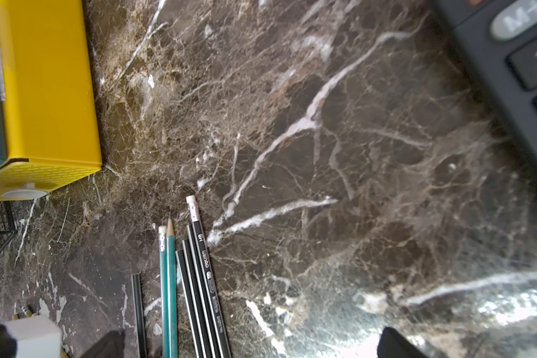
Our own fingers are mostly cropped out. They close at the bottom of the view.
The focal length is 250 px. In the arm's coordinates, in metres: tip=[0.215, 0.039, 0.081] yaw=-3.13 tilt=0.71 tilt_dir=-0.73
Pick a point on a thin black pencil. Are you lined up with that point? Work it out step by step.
Thin black pencil: pixel (194, 320)
Spot straight below the gripper: (309, 289)
Error right in the picture ≈ -0.092 m
Error up in the picture ≈ -0.039 m
Picture right, in the arm's axes = (cos(yaw), sin(yaw)) = (cos(-3.13), sin(-3.13)) = (-1.000, -0.012)
Picture up, in the arm's axes = (-sin(yaw), cos(yaw)) = (0.012, -1.000)
Move = error right × picture right + error up × picture up = -0.092 × (-1.000, -0.012) + (-0.039) × (0.012, -1.000) = (0.092, 0.040) m
Target = tip + move = (0.215, 0.039) + (0.092, 0.040) = (0.307, 0.079) m
Length of the move = √(0.092² + 0.040²) = 0.100 m
Lined up (within 0.02 m)? 0.100 ≥ 0.02, so no
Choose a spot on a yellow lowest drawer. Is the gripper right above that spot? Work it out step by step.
Yellow lowest drawer: pixel (49, 111)
Spot straight below the gripper: (309, 289)
Error right in the picture ≈ -0.214 m
Error up in the picture ≈ 0.121 m
Picture right, in the arm's axes = (cos(yaw), sin(yaw)) = (cos(-3.13), sin(-3.13)) = (-1.000, -0.012)
Picture up, in the arm's axes = (-sin(yaw), cos(yaw)) = (0.012, -1.000)
Move = error right × picture right + error up × picture up = -0.214 × (-1.000, -0.012) + 0.121 × (0.012, -1.000) = (0.215, -0.118) m
Target = tip + move = (0.215, 0.039) + (0.215, -0.118) = (0.430, -0.079) m
Length of the move = √(0.215² + (-0.118)²) = 0.245 m
Lined up (within 0.02 m)? 0.245 ≥ 0.02, so no
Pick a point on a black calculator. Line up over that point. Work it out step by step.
Black calculator: pixel (526, 27)
Spot straight below the gripper: (309, 289)
Error right in the picture ≈ 0.085 m
Error up in the picture ≈ 0.108 m
Picture right, in the arm's axes = (cos(yaw), sin(yaw)) = (cos(-3.13), sin(-3.13)) = (-1.000, -0.012)
Picture up, in the arm's axes = (-sin(yaw), cos(yaw)) = (0.012, -1.000)
Move = error right × picture right + error up × picture up = 0.085 × (-1.000, -0.012) + 0.108 × (0.012, -1.000) = (-0.084, -0.109) m
Target = tip + move = (0.215, 0.039) + (-0.084, -0.109) = (0.131, -0.070) m
Length of the move = √((-0.084)² + (-0.109)²) = 0.138 m
Lined up to begin with (within 0.02 m)? 0.138 ≥ 0.02, so no
